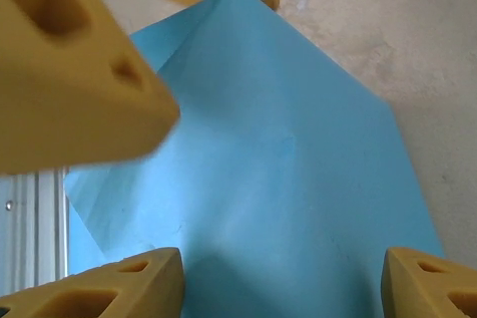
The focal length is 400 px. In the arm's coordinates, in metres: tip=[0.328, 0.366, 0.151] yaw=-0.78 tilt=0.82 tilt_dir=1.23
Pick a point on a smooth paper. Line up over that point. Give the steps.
Smooth paper: at (284, 177)
Going straight down, the gripper lands at: (284, 266)
Offset right in the image ≈ -0.002 m
Offset up in the image ≈ 0.022 m
Image right, in the arm's axes = (cos(yaw), sin(yaw)) = (cos(-0.78), sin(-0.78)) = (0.711, -0.703)
Image up, in the arm's axes = (-sin(yaw), cos(yaw)) = (0.703, 0.711)
Move = offset right * image right + offset up * image up = -0.002 * (0.711, -0.703) + 0.022 * (0.703, 0.711) = (0.014, 0.017) m
Goal = tip + move = (0.328, 0.366) + (0.014, 0.017) = (0.342, 0.383) m
Length of the move = sqrt(0.014^2 + 0.017^2) = 0.022 m
Already lined up (within 0.02 m)? 0.022 >= 0.02, so no
